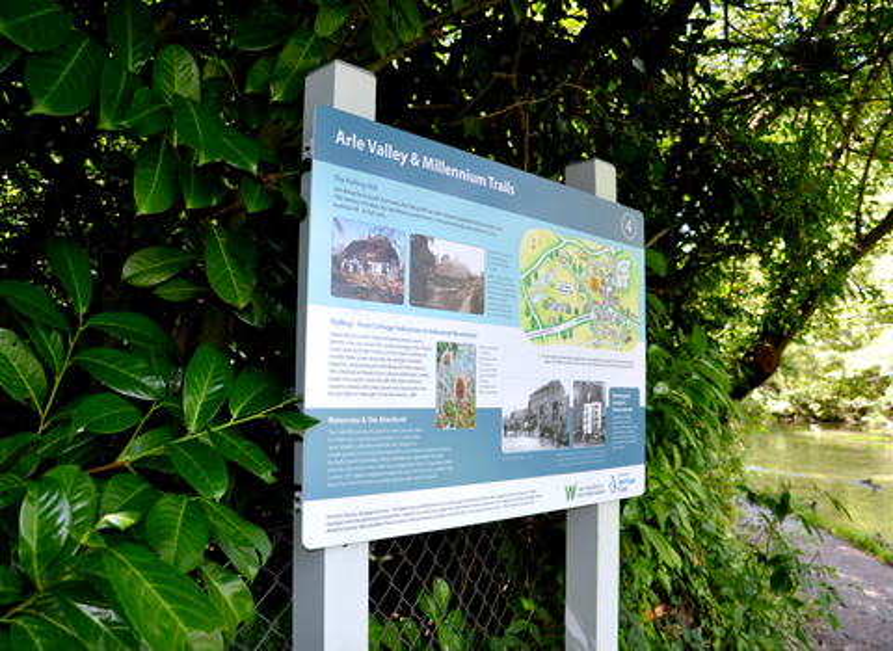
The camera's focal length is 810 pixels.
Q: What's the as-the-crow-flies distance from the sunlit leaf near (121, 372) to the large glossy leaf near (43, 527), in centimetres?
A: About 28.9 cm.
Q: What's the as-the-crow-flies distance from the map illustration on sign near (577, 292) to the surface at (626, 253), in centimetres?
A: About 23.4 cm.
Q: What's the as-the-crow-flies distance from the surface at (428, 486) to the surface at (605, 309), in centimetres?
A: About 63.5 cm.
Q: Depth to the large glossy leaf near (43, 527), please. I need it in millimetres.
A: Roughly 852 mm from the viewpoint.
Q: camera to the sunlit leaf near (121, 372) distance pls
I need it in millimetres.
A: Roughly 1100 mm from the viewpoint.
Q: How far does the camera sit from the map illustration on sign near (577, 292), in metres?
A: Depth: 1.687 m.
